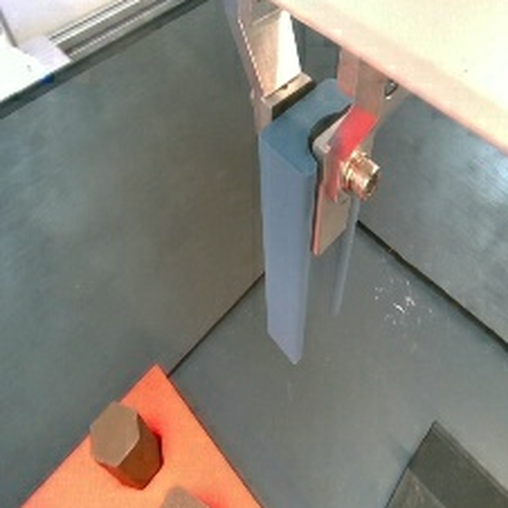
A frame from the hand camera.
[request] How long is the brown hexagonal peg seen at column 122, row 443 in actual size?
[1] 0.052 meters [2] 0.013 meters [3] 0.006 meters [4] 0.026 meters
[reply] [1] 0.052 meters
